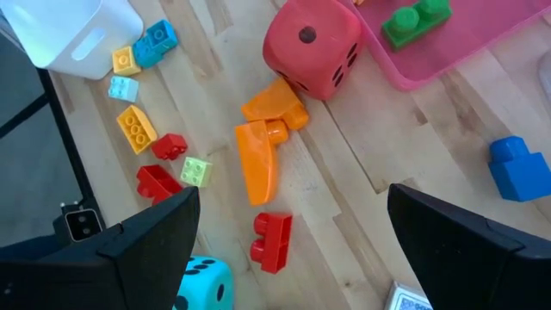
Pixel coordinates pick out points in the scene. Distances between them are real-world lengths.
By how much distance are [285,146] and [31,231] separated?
1919 millimetres

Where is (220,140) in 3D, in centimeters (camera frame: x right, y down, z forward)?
(-7.2, -1.8, 37.3)

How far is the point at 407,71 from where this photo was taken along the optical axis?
313 mm

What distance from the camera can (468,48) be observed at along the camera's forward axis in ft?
0.977

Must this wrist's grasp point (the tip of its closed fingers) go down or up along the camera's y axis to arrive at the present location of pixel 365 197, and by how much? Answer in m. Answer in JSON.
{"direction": "down", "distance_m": 0.030}

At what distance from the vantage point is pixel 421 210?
0.300 feet

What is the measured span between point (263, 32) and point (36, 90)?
1.944 metres

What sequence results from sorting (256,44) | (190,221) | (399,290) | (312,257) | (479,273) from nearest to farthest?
(479,273) → (190,221) → (399,290) → (312,257) → (256,44)

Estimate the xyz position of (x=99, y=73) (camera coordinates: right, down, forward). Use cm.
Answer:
(-26.6, -12.3, 42.1)

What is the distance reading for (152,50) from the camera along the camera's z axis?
0.388 m

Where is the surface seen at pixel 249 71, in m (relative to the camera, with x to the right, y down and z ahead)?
(-0.034, -0.110, 0.368)

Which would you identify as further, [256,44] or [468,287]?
[256,44]

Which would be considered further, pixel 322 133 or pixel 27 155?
pixel 27 155

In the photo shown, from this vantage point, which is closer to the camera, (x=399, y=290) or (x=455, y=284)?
(x=455, y=284)

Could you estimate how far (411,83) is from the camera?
29.4 cm

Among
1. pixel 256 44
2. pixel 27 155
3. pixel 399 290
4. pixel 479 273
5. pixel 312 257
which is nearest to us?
pixel 479 273

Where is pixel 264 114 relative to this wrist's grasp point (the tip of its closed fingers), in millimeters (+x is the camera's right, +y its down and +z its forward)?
(-22, -64, 217)

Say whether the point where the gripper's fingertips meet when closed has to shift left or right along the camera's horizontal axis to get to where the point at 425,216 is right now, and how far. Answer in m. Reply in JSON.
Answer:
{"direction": "right", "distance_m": 0.038}

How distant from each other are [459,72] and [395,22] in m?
0.090

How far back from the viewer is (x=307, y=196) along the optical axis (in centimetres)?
33.6

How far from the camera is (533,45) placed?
0.928 ft

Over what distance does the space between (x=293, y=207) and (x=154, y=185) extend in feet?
0.591

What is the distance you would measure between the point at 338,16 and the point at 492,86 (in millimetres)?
180

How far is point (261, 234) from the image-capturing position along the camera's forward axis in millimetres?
328

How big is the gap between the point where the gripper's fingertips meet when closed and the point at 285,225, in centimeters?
21.8

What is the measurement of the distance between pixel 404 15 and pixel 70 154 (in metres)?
0.507

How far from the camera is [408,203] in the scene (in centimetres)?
9.9
